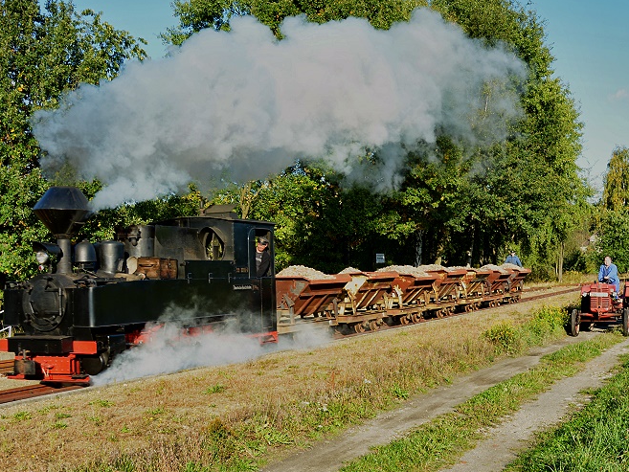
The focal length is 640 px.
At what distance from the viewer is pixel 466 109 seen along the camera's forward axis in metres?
29.1

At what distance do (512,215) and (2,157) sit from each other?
2415 cm

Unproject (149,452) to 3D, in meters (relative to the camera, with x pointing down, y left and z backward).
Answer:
(2.40, 1.82, -7.15)

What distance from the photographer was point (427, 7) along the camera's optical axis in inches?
1263

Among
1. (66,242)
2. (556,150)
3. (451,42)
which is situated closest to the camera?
(66,242)

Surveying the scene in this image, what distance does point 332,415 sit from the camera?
364 inches

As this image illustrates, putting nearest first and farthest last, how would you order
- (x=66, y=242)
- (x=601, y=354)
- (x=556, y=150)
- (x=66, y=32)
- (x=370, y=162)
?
(x=66, y=242)
(x=601, y=354)
(x=66, y=32)
(x=370, y=162)
(x=556, y=150)

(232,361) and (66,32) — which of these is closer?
(232,361)

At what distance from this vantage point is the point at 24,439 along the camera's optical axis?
8.02 m

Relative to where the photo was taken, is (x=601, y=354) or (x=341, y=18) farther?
(x=341, y=18)

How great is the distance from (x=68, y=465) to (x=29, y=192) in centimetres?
1178

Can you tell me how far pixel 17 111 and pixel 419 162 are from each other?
18.3 metres

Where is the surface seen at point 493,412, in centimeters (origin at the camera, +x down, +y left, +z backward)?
(269, -273, -959)

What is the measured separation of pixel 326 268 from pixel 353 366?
66.3 feet

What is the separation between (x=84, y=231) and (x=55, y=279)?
267 inches

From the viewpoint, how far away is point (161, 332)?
41.4ft

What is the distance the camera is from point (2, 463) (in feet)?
22.8

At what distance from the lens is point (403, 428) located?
8.94 metres

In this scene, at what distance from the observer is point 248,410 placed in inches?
356

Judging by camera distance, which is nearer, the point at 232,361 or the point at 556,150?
the point at 232,361

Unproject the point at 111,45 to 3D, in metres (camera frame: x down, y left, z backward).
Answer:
(-5.48, 5.83, -19.13)

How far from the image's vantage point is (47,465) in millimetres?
6721

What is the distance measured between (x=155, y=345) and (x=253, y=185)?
13254 mm
